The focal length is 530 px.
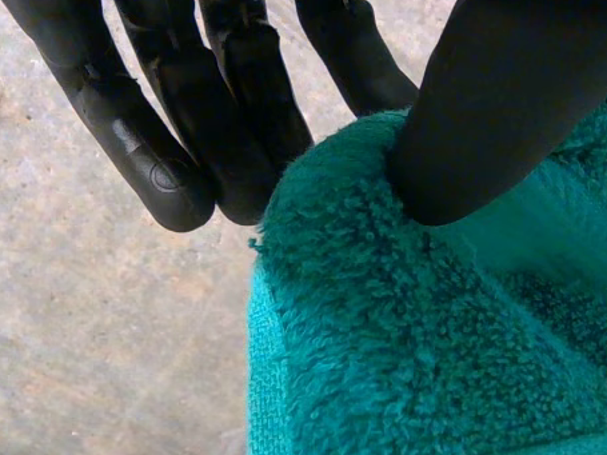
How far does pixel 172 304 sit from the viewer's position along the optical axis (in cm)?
57.7

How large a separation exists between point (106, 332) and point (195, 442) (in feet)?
0.567

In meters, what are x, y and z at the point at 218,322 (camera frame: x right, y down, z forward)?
(-0.097, 0.108, 0.596)

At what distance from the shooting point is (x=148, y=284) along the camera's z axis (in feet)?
1.852

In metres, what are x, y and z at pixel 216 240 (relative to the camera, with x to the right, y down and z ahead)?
(-0.096, 0.015, 0.583)

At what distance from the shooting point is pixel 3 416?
54.7 centimetres

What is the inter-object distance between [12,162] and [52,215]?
62mm

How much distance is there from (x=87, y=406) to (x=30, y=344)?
0.092 metres

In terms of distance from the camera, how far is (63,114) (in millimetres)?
511

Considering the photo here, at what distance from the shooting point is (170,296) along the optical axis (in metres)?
0.574

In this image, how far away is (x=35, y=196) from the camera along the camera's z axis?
1.687 ft

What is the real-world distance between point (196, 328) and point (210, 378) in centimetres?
6.2

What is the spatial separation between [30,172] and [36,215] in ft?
0.139

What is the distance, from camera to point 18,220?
20.19 inches

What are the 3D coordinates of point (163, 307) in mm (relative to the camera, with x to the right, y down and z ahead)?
(-153, 88, 574)

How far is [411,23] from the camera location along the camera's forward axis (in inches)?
24.83

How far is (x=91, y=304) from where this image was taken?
21.60 inches
